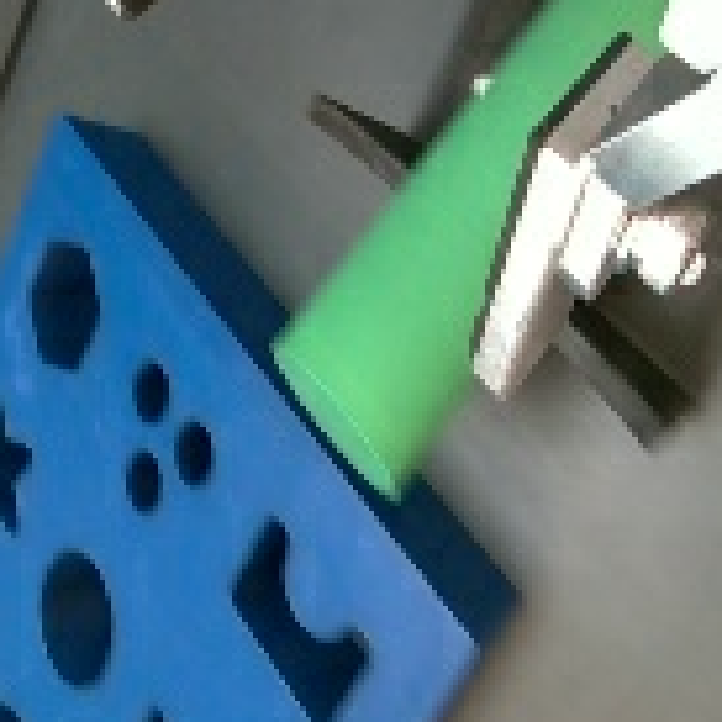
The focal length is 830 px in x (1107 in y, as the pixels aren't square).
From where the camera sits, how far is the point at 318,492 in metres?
0.280

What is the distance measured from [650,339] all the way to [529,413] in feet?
0.149

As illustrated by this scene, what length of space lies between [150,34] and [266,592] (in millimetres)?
199

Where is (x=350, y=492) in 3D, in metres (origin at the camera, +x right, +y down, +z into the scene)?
(-0.004, 0.032, 0.274)

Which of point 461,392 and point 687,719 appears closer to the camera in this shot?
point 461,392

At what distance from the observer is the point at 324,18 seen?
1.083 feet

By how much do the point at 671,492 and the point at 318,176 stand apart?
15.5 centimetres

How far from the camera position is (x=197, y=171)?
360 millimetres

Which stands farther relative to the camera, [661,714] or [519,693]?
[519,693]

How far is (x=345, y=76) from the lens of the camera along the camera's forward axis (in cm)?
32.7

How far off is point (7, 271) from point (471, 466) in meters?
0.206

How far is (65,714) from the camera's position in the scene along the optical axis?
33.6 centimetres

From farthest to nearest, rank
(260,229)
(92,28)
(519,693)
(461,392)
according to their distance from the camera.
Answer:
1. (92,28)
2. (260,229)
3. (519,693)
4. (461,392)

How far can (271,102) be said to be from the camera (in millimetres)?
342

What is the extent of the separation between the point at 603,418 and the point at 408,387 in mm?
110

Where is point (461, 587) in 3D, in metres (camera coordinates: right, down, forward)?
(0.031, 0.055, 0.276)

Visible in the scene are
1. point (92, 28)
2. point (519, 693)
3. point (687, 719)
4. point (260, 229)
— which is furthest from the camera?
point (92, 28)

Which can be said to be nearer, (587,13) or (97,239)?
(587,13)

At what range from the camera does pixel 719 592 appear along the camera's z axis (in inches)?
10.78

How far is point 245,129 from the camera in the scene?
349mm

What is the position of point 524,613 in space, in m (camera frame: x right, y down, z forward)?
(0.056, 0.066, 0.301)

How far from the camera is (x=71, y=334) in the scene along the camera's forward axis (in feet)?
1.164

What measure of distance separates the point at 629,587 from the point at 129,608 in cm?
18.2
